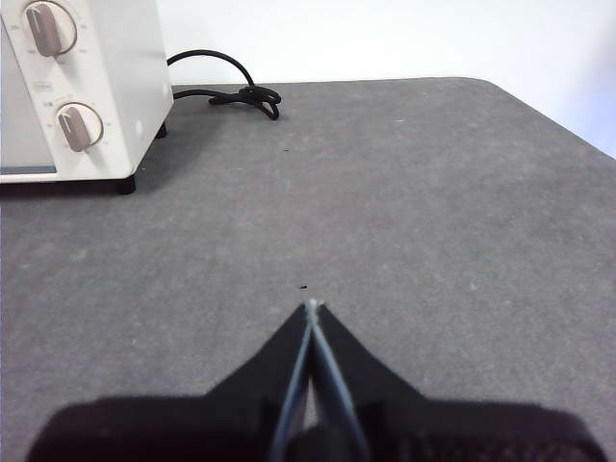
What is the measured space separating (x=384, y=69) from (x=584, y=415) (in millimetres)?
650

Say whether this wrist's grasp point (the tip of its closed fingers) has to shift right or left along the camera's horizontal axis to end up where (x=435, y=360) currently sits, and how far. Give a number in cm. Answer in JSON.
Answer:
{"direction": "right", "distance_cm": 7.3}

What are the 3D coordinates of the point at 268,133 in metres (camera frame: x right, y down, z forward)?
(-0.062, -0.126, 0.566)

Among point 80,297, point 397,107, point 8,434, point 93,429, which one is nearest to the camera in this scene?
point 93,429

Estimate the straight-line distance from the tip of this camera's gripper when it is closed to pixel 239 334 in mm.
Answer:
160

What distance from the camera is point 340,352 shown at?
9.7 centimetres

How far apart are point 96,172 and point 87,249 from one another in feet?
0.251

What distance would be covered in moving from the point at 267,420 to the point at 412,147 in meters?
0.504

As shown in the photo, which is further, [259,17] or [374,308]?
[259,17]

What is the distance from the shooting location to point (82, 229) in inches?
14.79

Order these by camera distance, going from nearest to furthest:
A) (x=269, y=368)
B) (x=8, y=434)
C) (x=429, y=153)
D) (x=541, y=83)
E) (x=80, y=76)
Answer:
(x=269, y=368) → (x=8, y=434) → (x=80, y=76) → (x=429, y=153) → (x=541, y=83)

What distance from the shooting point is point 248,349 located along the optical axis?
0.270m

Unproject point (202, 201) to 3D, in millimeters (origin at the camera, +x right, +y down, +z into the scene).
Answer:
(-109, -27, 418)

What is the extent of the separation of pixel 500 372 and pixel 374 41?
2.035 feet

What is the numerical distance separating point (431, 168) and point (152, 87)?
31.6 cm

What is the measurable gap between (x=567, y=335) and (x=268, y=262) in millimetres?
214

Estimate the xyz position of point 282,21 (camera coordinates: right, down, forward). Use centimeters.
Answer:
(-5.4, -33.7, 70.5)

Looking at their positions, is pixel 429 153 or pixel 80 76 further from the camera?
pixel 429 153

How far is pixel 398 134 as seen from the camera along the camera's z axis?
1.870ft

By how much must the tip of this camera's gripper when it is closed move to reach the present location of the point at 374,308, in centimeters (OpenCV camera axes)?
(4.1, 2.9, 16.8)

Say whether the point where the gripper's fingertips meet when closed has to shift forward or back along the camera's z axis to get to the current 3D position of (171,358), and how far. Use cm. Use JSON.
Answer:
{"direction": "forward", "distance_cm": 13.0}

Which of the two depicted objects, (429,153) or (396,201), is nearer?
(396,201)

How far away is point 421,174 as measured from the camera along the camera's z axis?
1.545 feet

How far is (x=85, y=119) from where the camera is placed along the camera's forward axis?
1.182 feet

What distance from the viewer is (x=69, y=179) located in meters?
0.390

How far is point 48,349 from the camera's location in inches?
10.53

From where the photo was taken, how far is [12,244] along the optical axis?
355 millimetres
